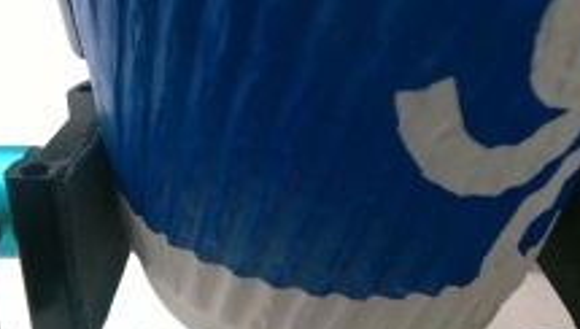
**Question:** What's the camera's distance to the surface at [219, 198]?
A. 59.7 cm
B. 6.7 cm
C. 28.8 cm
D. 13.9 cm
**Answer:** B. 6.7 cm

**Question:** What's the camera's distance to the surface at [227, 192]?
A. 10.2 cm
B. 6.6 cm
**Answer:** B. 6.6 cm

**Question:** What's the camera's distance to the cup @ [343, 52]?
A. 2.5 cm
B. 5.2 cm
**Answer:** B. 5.2 cm

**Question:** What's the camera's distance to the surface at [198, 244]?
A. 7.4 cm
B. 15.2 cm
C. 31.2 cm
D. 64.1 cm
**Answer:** A. 7.4 cm

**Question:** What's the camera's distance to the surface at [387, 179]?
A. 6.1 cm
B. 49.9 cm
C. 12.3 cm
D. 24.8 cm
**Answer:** A. 6.1 cm

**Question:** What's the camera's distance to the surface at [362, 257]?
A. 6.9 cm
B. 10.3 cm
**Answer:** A. 6.9 cm

